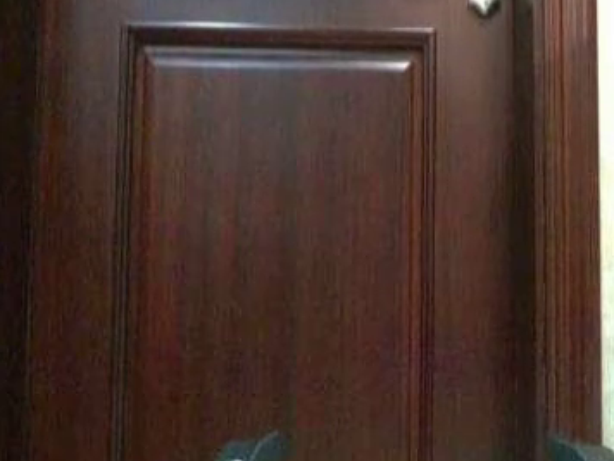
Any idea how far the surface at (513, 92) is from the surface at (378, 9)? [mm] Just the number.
215
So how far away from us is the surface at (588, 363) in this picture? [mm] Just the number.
630
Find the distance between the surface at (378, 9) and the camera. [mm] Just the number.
825
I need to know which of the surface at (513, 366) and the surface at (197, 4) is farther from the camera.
surface at (197, 4)
